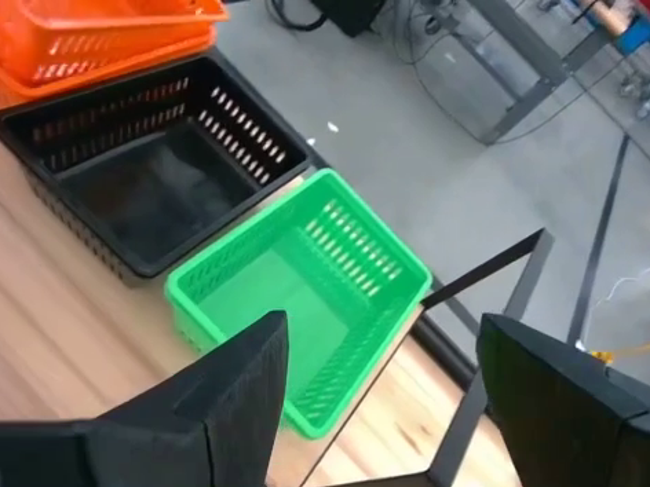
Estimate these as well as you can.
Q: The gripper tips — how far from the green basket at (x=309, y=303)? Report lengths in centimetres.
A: I'd put it at 23.7 cm.
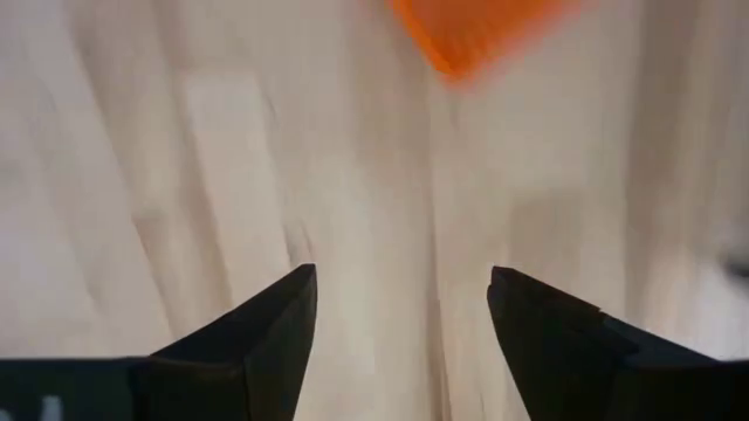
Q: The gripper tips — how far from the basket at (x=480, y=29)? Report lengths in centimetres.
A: I'd put it at 15.4 cm.
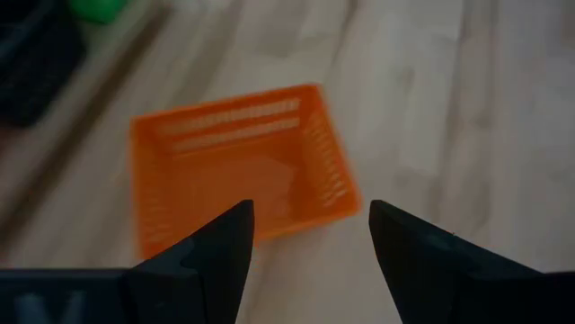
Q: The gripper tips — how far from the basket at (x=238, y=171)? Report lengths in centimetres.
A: I'd put it at 16.8 cm.
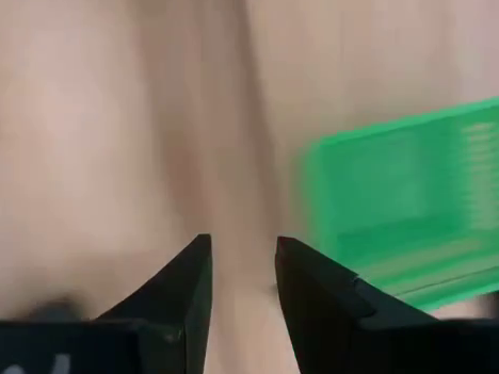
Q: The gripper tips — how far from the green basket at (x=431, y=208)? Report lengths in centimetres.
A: I'd put it at 22.2 cm.
